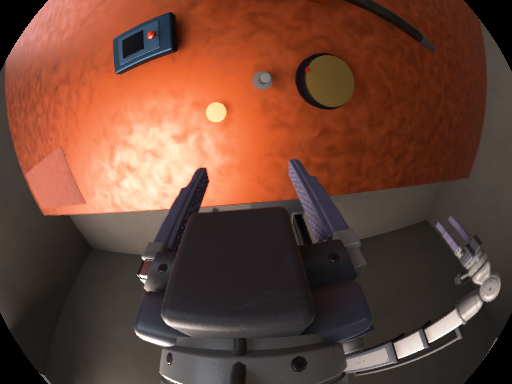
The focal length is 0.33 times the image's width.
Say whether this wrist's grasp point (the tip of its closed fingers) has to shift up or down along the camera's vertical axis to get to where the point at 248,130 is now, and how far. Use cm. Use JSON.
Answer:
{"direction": "up", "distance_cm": 16.5}

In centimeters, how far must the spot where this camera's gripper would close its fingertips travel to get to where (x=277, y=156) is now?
39.7

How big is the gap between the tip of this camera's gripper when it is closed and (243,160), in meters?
0.39

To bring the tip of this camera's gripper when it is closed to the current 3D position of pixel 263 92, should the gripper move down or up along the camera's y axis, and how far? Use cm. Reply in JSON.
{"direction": "up", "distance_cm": 26.4}

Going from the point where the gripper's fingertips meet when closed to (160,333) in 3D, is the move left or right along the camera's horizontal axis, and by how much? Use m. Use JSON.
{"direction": "left", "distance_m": 0.022}

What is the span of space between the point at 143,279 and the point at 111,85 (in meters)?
0.67

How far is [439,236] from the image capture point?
175.9 centimetres

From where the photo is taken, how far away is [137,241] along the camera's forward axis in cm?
201.6

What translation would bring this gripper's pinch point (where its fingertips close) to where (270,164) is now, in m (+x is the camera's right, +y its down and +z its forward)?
(0.056, -0.070, 0.392)

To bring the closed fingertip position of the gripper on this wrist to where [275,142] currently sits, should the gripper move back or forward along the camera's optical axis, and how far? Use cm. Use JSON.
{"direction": "forward", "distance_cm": 35.1}

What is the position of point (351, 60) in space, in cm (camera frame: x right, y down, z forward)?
(30.0, -41.3, 36.3)

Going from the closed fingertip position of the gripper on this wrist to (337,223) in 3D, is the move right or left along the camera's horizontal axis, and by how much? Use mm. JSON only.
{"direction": "right", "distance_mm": 52}

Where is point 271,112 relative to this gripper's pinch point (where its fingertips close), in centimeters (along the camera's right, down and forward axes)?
(5.4, -21.4, 29.8)

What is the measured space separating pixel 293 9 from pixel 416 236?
339.8 centimetres

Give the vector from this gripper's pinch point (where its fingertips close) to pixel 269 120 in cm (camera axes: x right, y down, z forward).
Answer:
(4.8, -19.3, 31.2)

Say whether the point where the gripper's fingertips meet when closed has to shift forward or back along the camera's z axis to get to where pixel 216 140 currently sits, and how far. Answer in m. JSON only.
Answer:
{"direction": "forward", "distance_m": 0.338}

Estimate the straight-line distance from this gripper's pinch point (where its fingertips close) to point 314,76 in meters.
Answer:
0.37

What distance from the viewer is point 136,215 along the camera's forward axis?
5.724 ft

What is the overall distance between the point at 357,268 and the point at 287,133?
494 millimetres

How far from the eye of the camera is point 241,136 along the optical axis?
0.50 metres
